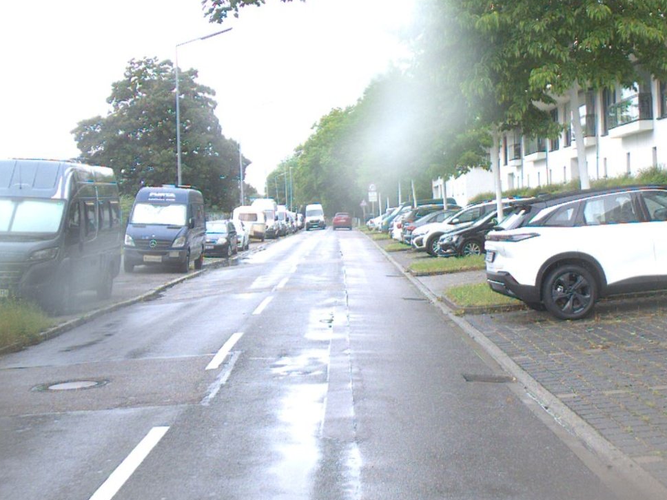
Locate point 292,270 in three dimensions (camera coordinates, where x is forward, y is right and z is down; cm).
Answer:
(3057, -111, 53)

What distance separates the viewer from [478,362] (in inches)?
454

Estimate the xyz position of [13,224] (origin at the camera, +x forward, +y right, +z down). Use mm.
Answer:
(20032, -5695, -430)

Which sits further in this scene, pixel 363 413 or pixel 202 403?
pixel 202 403

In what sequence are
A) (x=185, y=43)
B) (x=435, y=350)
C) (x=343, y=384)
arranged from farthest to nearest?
(x=185, y=43), (x=435, y=350), (x=343, y=384)

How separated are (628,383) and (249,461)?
4.06 meters

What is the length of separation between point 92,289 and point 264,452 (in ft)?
56.6

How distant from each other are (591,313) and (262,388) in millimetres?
6878

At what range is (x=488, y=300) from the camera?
17.3 m

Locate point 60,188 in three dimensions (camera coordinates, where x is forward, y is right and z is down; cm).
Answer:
(2049, -498, -108)

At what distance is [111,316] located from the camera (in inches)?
770

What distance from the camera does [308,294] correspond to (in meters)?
21.1

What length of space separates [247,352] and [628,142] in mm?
37838

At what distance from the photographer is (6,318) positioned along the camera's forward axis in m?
15.3

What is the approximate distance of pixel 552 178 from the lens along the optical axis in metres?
64.3

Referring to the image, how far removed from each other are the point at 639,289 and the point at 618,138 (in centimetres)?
3556

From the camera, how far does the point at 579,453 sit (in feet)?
23.4

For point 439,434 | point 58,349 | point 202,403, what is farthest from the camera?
point 58,349

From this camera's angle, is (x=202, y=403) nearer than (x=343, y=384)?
Yes

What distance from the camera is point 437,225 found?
3664 cm

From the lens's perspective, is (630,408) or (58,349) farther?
(58,349)

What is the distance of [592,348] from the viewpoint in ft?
38.7

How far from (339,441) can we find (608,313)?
843 cm
